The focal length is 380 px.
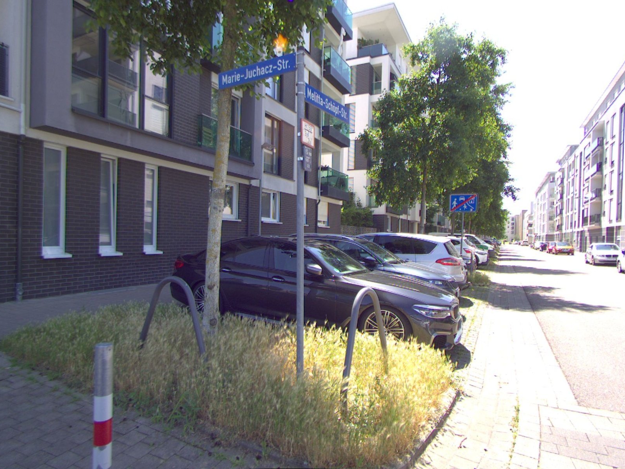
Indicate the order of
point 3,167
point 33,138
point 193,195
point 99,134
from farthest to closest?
point 193,195 → point 99,134 → point 33,138 → point 3,167

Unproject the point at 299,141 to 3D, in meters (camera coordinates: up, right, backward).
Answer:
(0.74, -0.11, -3.19)

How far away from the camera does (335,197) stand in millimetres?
21316

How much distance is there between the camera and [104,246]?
887cm

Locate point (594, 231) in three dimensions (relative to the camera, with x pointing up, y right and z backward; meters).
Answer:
(0.27, 33.22, -47.06)

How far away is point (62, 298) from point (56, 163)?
2.72 metres

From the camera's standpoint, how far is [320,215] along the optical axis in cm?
1989

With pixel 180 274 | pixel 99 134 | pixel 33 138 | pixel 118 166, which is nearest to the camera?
pixel 180 274

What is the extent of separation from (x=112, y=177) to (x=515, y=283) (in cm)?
1268

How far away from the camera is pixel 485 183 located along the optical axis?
24.6 metres

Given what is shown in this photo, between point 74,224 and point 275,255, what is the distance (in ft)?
14.7

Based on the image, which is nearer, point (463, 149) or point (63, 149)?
point (63, 149)

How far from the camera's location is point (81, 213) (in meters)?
8.17

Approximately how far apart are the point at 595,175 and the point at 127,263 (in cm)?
5608

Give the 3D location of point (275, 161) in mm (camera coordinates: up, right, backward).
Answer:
(2913, -1562, -15895)

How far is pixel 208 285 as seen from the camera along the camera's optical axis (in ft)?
14.0

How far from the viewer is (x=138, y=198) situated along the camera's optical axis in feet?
31.3

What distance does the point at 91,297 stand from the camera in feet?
24.1

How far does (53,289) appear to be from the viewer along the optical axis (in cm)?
768

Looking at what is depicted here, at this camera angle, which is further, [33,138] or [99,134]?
[99,134]

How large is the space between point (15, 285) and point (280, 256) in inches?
195

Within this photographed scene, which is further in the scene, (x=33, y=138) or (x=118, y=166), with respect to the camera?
(x=118, y=166)

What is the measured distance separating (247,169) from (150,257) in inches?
174
